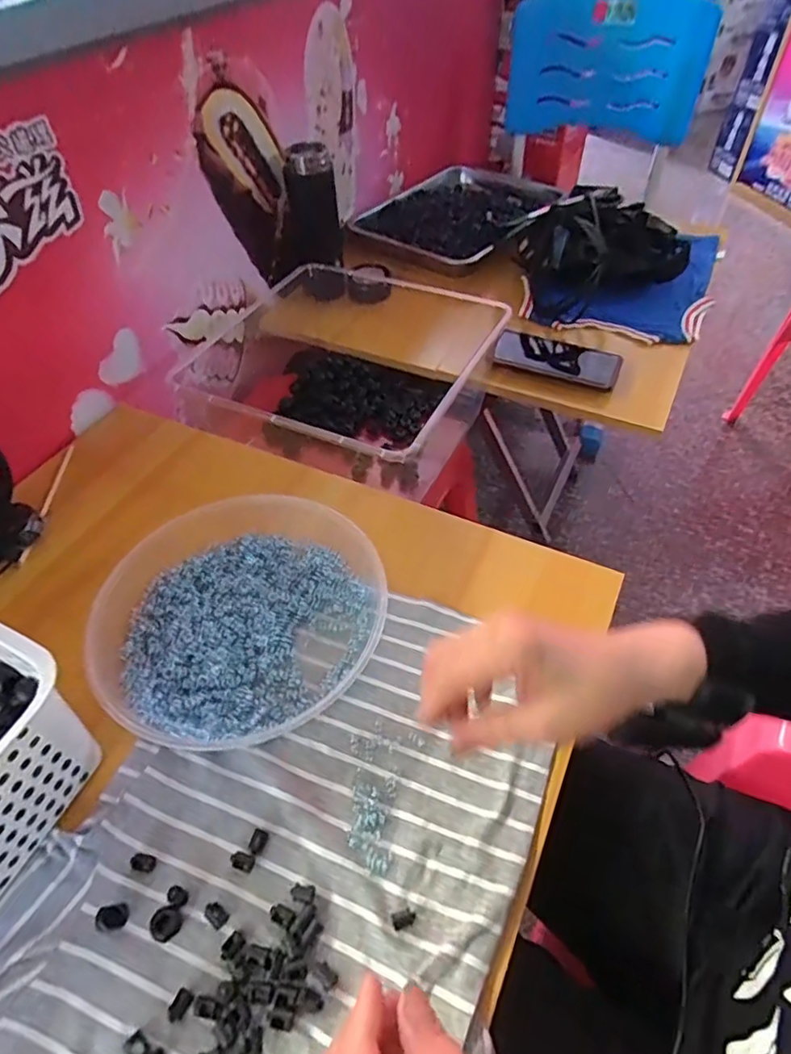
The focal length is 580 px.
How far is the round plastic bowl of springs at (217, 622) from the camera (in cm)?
46.2
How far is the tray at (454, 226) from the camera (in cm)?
102.0
